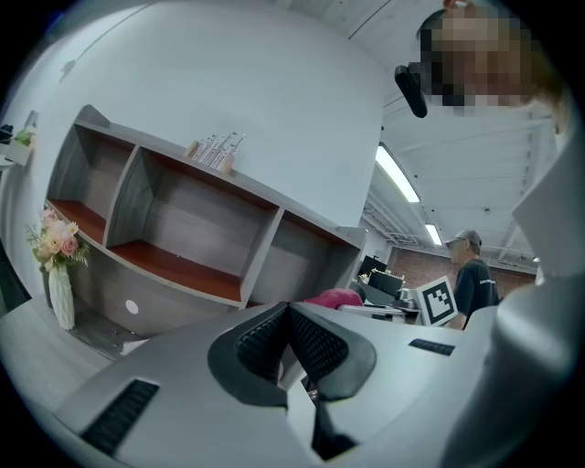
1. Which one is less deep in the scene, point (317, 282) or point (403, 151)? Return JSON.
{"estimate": "point (317, 282)"}
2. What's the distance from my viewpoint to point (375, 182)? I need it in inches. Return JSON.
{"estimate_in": 91.5}
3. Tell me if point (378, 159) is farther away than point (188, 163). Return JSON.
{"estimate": true}
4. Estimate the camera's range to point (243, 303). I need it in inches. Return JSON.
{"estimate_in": 9.8}
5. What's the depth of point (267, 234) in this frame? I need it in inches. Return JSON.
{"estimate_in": 10.3}
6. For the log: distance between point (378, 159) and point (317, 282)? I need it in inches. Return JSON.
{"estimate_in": 63.7}
